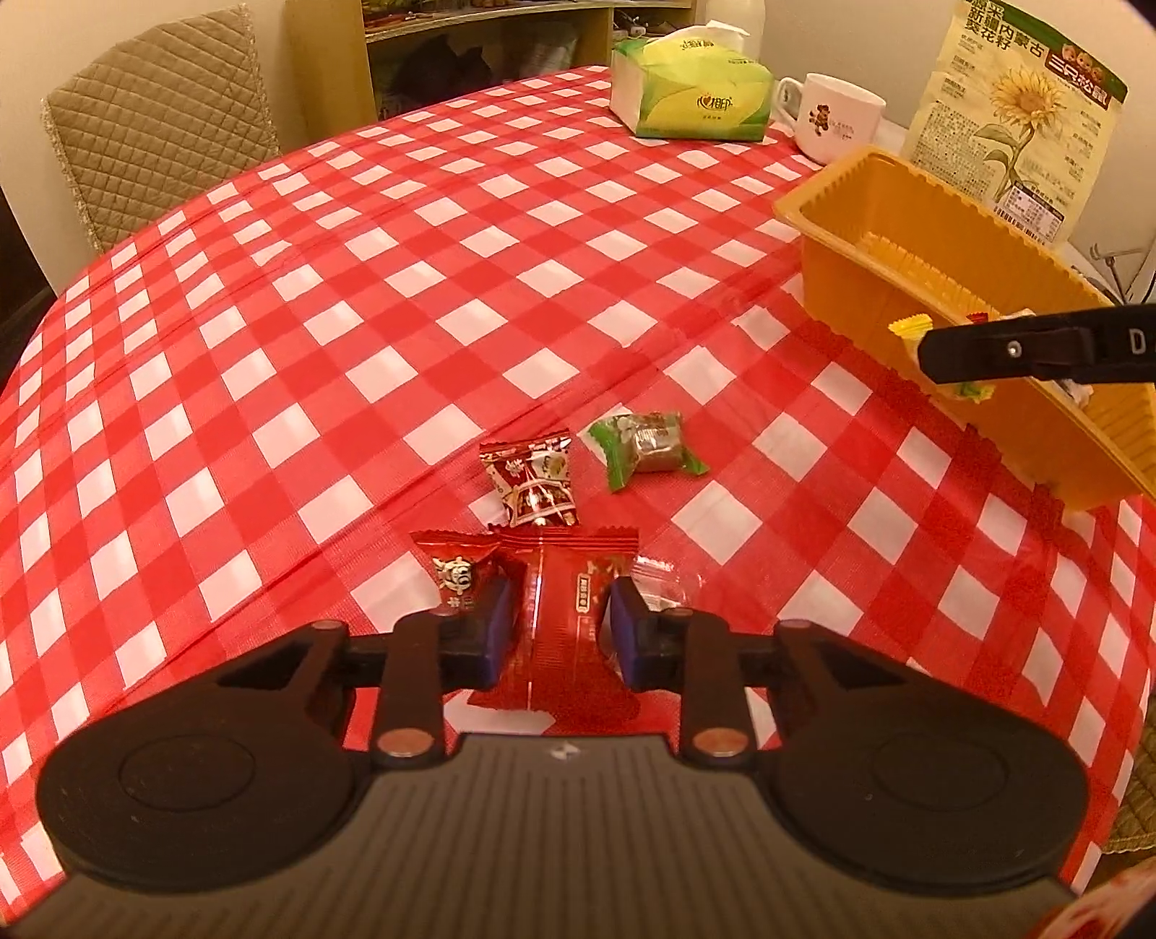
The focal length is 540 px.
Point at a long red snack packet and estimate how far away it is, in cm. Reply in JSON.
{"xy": [571, 672], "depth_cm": 14.1}
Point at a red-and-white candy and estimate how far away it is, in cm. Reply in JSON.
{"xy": [535, 486], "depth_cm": 19.2}
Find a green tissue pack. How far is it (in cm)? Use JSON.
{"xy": [687, 87], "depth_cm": 38.5}
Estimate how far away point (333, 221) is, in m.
0.338
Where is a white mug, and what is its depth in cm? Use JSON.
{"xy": [839, 116], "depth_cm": 37.7}
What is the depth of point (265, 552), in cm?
19.2
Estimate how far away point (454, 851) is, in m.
0.042
